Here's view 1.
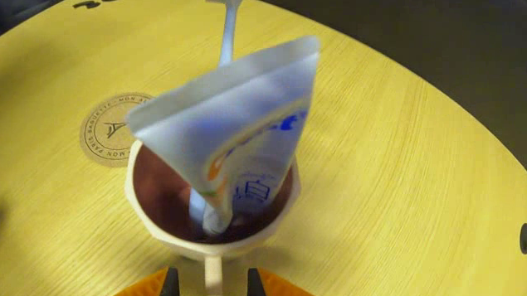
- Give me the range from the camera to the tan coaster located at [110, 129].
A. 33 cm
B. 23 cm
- B
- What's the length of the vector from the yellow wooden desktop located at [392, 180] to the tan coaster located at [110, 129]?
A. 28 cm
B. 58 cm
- A
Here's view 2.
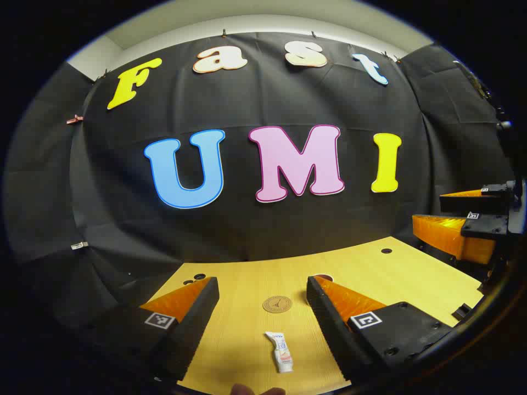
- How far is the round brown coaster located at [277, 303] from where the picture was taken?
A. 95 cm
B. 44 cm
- B
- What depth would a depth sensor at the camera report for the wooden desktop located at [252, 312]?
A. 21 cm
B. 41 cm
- B
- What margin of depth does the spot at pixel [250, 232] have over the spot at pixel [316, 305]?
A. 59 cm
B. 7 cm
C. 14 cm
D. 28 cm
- A
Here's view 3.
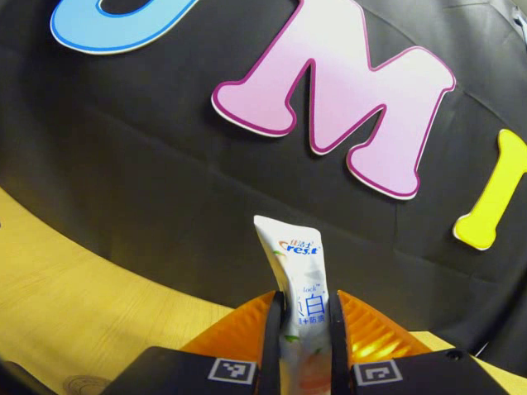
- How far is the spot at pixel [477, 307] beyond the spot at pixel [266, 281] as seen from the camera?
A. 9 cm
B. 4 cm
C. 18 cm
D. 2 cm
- A
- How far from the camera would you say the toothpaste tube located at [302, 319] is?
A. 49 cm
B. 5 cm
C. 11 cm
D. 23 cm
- C
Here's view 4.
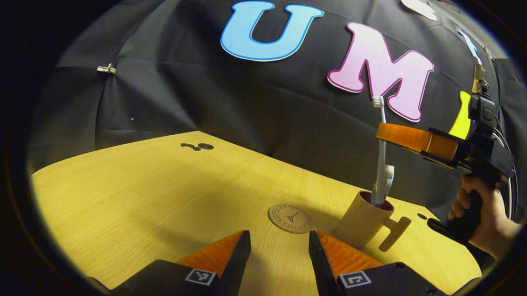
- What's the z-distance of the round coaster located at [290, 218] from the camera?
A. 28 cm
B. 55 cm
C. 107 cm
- A
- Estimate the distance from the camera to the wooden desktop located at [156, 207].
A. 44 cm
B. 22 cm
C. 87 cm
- B
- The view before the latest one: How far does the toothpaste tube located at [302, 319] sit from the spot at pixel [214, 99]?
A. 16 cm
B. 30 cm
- B
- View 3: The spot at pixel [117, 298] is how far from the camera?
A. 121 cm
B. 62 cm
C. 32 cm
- C
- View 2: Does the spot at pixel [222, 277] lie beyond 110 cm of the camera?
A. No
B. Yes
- A
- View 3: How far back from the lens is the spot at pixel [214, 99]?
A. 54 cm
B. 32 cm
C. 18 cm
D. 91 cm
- B
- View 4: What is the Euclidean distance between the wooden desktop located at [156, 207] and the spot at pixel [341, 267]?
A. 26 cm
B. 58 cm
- A
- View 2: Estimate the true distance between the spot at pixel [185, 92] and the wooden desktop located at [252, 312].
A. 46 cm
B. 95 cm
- B
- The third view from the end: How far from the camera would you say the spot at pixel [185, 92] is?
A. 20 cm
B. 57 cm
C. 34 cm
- B
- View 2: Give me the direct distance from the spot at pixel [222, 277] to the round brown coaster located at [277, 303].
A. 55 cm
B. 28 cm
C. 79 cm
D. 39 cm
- B
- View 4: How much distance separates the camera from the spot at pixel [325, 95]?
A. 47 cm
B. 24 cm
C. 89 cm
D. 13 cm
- A
